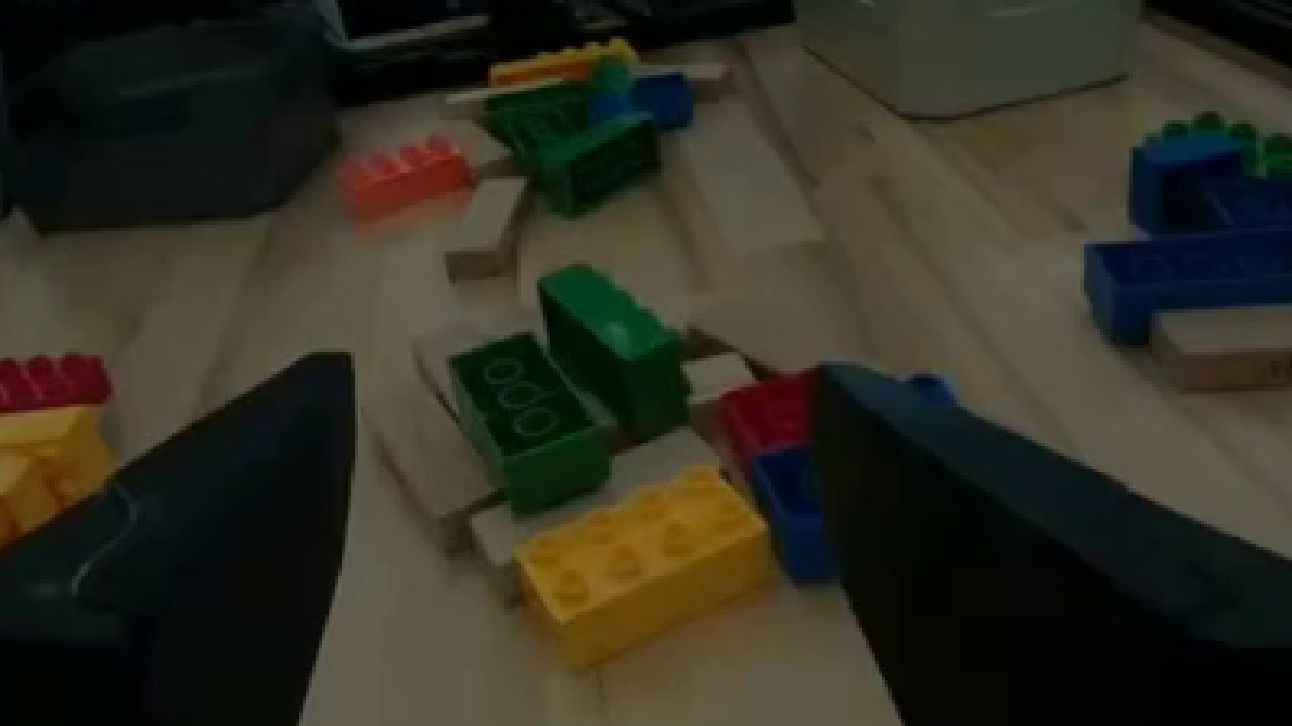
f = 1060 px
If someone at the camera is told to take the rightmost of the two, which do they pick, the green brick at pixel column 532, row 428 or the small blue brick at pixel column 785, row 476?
the small blue brick
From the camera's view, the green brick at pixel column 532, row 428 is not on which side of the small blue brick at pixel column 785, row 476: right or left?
right
